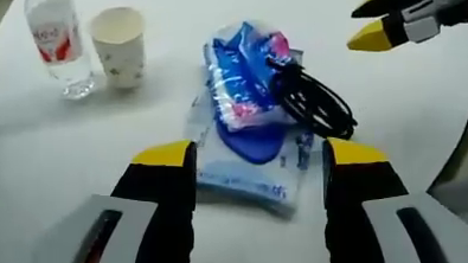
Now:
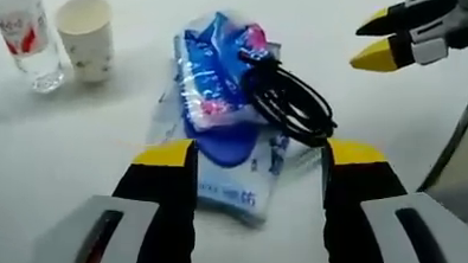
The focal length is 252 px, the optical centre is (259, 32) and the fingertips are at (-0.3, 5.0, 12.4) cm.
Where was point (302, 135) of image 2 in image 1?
[328, 133]
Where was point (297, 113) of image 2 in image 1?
[322, 112]
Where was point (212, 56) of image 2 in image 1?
[240, 62]
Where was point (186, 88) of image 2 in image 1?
[218, 92]
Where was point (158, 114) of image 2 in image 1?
[192, 117]
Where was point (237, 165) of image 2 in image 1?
[267, 162]
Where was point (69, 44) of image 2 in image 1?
[104, 53]
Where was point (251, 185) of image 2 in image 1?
[281, 180]
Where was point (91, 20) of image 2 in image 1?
[126, 30]
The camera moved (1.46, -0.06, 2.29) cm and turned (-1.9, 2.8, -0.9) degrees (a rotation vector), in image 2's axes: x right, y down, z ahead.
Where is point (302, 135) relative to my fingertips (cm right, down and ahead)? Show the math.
In image 1: (328, 133)
Lens distortion: too large to triangulate
Depth: about 19.9 cm
Right of the camera: about 3.7 cm
Down from the camera: about 8.7 cm
Offset = (right, down, depth) - fingertips = (3.7, 8.7, 19.9) - (-0.3, 5.0, 12.4) = (4.0, 3.7, 7.5) cm
Between the fingers? no
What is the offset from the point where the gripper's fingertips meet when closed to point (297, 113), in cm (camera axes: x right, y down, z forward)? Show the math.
In image 1: (322, 112)
Lens distortion: too large to triangulate
Depth: about 22.0 cm
Right of the camera: about 3.5 cm
Down from the camera: about 7.4 cm
Offset = (right, down, depth) - fingertips = (3.5, 7.4, 22.0) - (-0.3, 5.0, 12.4) = (3.8, 2.4, 9.6) cm
Between the fingers? no
